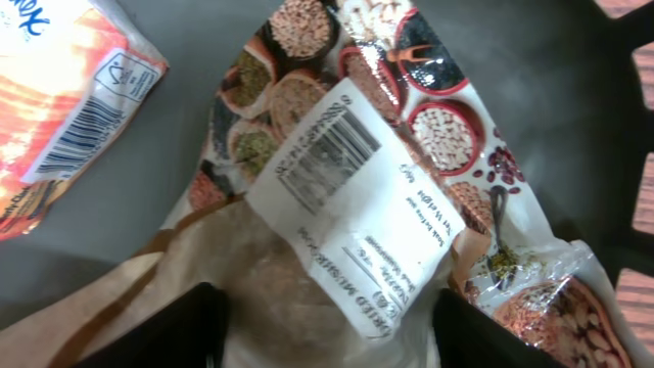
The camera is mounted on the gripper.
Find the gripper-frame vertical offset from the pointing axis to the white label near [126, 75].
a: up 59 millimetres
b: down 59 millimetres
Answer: a: up 59 millimetres
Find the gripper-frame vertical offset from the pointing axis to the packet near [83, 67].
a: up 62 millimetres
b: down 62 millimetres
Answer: a: up 62 millimetres
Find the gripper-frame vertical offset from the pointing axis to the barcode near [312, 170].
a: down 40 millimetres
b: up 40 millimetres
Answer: b: up 40 millimetres
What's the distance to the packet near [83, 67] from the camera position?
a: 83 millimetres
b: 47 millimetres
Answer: a: 83 millimetres
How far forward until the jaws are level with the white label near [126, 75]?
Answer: 25 millimetres.
